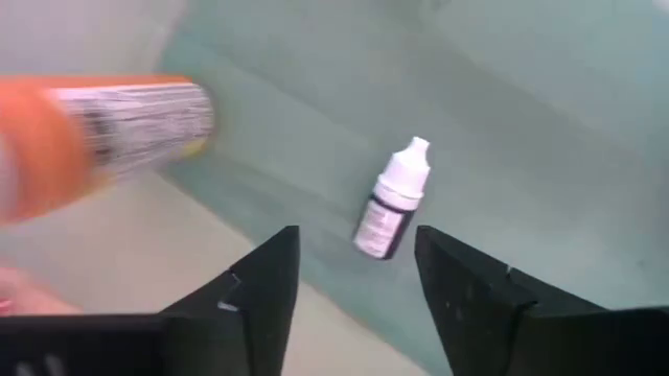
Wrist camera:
What's the remaining forward stroke to the small white bottle in m? No need to be exact.
~0.02m
Check whether the small white bottle lies right of the TCP. Answer yes or no.
Yes
